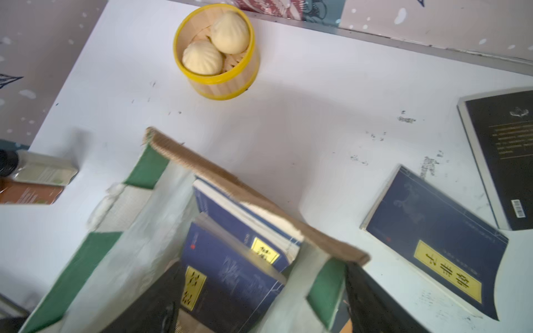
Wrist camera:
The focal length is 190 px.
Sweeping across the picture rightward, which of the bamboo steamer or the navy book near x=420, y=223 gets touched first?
the bamboo steamer
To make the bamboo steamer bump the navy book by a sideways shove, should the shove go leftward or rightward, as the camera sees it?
rightward
